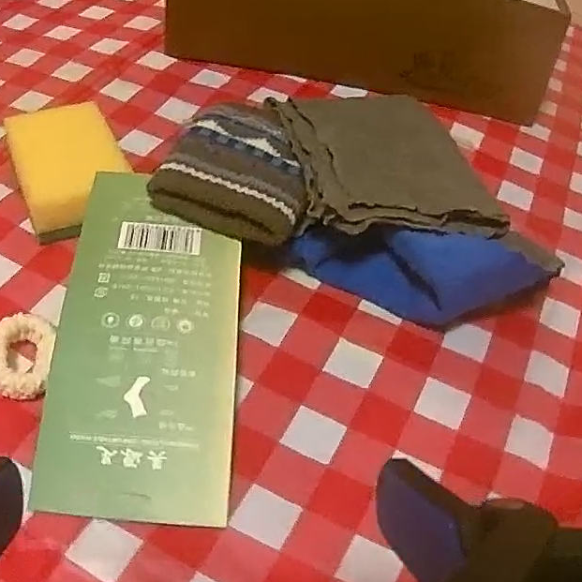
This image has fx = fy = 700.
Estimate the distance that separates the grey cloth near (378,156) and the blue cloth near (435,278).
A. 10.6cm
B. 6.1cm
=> A
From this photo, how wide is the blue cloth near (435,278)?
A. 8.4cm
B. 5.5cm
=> B
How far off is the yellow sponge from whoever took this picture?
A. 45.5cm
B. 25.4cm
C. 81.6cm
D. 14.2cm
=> A
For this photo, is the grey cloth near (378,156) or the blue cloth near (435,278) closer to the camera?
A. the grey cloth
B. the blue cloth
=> B
